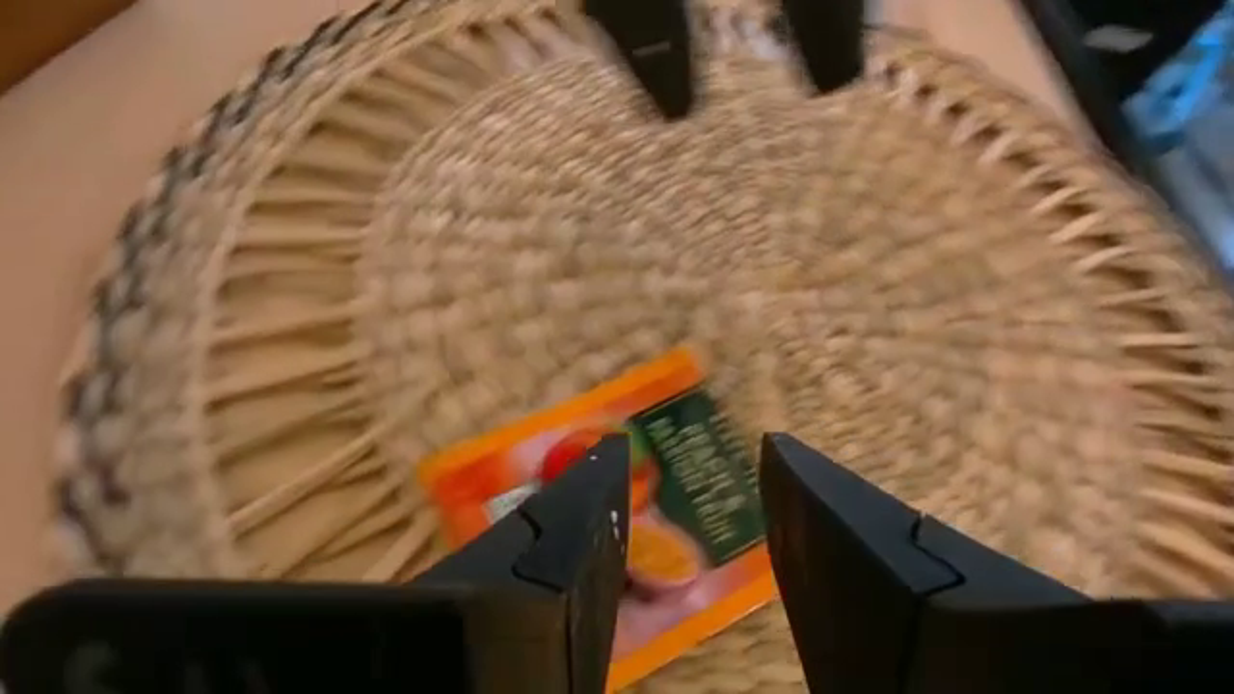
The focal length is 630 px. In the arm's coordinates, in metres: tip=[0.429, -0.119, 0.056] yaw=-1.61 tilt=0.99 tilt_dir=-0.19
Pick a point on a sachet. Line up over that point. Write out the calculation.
Sachet: at (666, 554)
Where the gripper would land: (625, 546)
Gap right in the image: about 0.010 m
Gap up in the image: about -0.002 m
Image right, in the arm's axes = (cos(yaw), sin(yaw)) = (cos(-1.61), sin(-1.61)) = (-0.039, -0.999)
Image up, in the arm's axes = (-sin(yaw), cos(yaw)) = (0.999, -0.039)
Move = gap right * image right + gap up * image up = 0.010 * (-0.039, -0.999) + (-0.002) * (0.999, -0.039) = (-0.002, -0.010) m
Goal = tip + move = (0.429, -0.119) + (-0.002, -0.010) = (0.427, -0.129) m
Length of the move = sqrt((-0.002)^2 + (-0.010)^2) = 0.010 m
Already lined up (within 0.02 m)? 0.010 < 0.02, so yes
